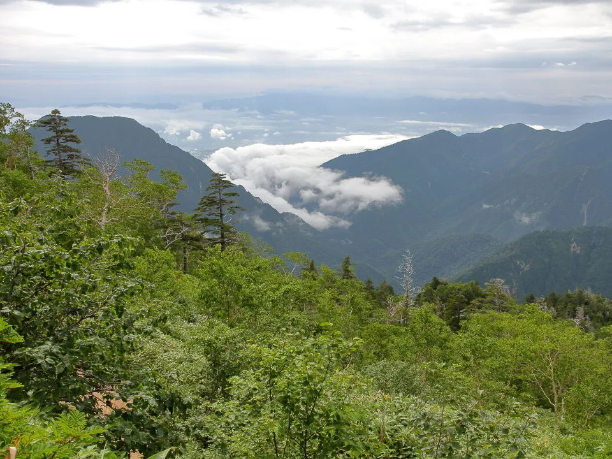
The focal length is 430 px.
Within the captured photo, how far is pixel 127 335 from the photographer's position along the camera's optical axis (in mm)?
6094

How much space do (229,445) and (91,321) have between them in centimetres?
303

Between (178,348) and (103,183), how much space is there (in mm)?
21944

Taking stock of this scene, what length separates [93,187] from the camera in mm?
34780

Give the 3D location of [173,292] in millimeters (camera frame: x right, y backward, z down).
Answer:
(-8033, -26205, 3838)

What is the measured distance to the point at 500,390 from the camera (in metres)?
24.1

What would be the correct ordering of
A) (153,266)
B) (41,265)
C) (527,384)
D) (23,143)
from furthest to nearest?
(23,143) > (527,384) > (153,266) > (41,265)

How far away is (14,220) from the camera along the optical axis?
7.87 meters

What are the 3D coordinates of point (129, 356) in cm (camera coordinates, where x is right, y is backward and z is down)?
(-457, -1122, 330)

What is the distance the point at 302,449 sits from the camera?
6.63 m

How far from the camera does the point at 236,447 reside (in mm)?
6944

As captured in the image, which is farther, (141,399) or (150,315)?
(150,315)

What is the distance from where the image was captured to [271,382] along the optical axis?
6.87 metres

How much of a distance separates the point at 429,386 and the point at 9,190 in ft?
88.8

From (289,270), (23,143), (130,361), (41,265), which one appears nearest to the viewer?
(41,265)

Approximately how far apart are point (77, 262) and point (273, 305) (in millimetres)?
14310

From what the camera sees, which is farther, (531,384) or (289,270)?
(289,270)

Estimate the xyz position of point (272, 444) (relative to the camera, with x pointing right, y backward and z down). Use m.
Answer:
(-0.55, -7.14, 3.54)

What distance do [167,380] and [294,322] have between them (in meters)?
13.9

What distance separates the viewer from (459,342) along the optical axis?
90.4ft

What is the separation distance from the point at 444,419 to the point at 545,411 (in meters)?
24.6

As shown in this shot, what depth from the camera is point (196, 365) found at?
37.8 feet
